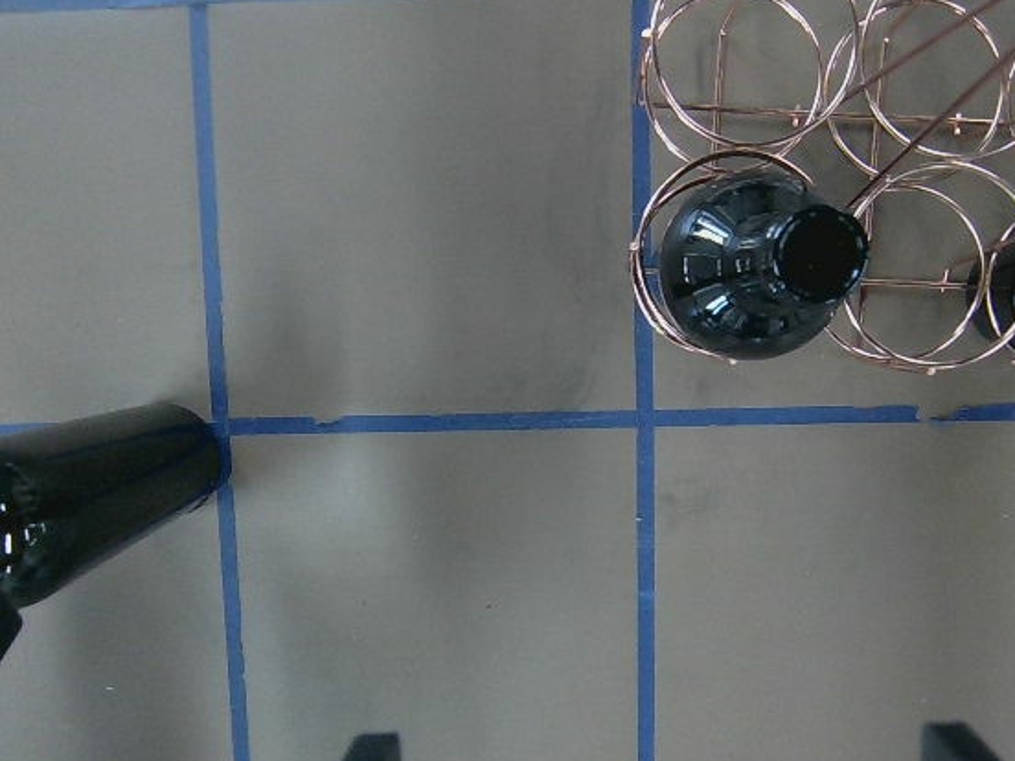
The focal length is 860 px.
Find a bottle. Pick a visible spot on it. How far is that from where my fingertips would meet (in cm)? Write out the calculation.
Where the fingertips would meet: at (655, 741), depth ≈ 16.0 cm
Bottle: at (762, 260), depth ≈ 24.1 cm
Forward = object depth - fingertip depth = 24.1 - 16.0 = 8.1 cm
Right of the fingertips ≈ 3.6 cm
Down from the fingertips ≈ -10.7 cm
Total distance = √(forward² + right² + down²) = √(8.1² + 3.6² + (-10.7)²) = 13.9 cm
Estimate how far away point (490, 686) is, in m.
0.512
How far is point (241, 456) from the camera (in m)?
0.499
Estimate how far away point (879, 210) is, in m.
0.476
